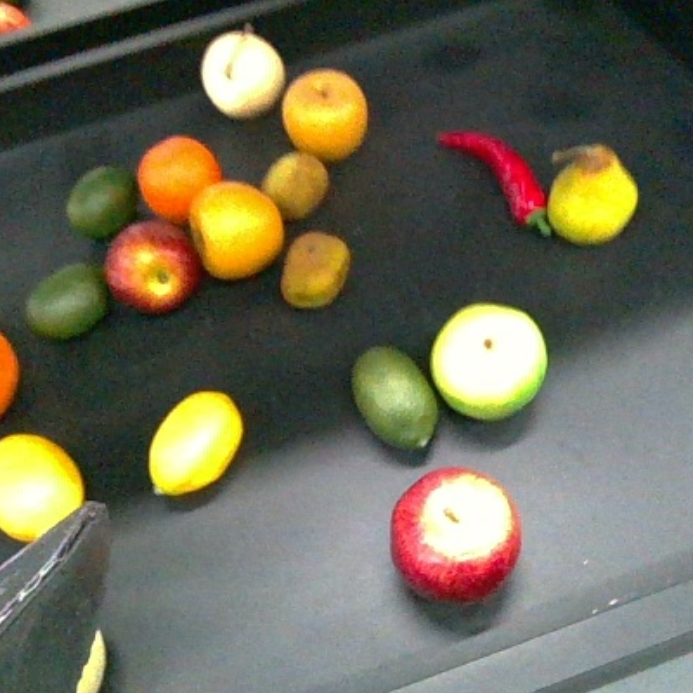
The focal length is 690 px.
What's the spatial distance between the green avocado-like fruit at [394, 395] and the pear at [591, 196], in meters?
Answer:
Around 0.253 m, point to point.
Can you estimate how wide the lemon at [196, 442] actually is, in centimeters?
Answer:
Around 8.4 cm, I'd say.
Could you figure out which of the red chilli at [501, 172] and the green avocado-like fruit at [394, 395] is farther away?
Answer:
The red chilli is further away.
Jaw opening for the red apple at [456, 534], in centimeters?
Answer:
7.9 cm, roughly.
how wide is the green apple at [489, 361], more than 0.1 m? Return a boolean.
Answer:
false
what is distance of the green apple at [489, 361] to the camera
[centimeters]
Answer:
Somewhere near 49.7 cm.
